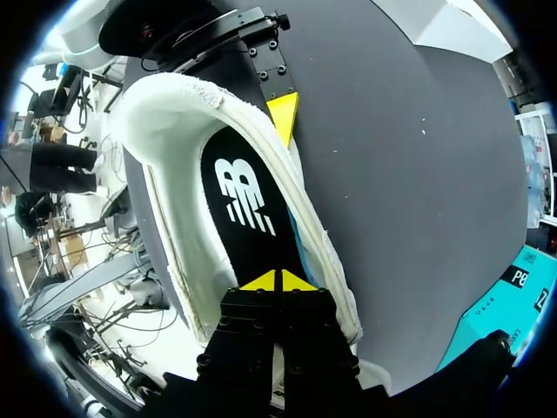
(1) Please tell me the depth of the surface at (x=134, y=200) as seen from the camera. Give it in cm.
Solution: Roughly 18.5 cm
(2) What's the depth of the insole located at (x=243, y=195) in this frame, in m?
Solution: Roughly 0.113 m
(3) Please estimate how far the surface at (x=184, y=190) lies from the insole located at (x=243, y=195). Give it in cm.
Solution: Roughly 3.7 cm
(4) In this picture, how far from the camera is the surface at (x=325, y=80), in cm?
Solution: Roughly 14.0 cm
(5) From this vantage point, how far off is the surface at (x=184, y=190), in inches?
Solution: Roughly 4.0 in
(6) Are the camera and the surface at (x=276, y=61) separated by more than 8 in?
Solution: No
